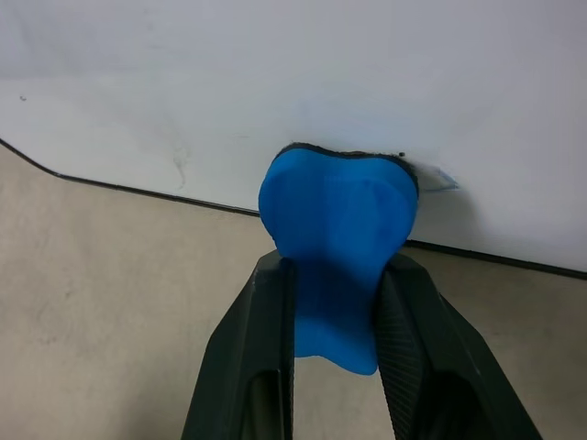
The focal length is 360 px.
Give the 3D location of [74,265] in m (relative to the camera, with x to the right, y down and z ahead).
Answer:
(-0.100, 0.021, 0.168)

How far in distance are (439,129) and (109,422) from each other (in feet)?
0.552

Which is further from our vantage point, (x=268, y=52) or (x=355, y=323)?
(x=355, y=323)

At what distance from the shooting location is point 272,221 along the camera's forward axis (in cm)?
8.3

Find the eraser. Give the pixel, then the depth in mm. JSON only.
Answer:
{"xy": [337, 234], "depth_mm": 80}

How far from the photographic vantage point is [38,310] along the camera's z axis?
17.0cm

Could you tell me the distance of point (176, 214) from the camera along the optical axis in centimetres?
15.3

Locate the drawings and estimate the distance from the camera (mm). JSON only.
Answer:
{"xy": [179, 170], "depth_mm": 121}

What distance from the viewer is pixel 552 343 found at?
0.332 ft

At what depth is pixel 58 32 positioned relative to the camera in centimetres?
7.7

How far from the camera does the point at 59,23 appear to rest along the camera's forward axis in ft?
0.243

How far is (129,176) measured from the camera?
0.144m

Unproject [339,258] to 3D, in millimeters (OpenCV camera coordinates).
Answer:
(12, 9, 82)

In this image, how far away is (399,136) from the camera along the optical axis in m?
0.074

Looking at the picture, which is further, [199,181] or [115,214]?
[115,214]

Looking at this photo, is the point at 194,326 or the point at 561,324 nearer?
the point at 561,324

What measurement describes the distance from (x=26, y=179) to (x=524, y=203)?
0.216 meters

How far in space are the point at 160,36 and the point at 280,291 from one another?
55 millimetres

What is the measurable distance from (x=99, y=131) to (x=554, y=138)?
118 mm
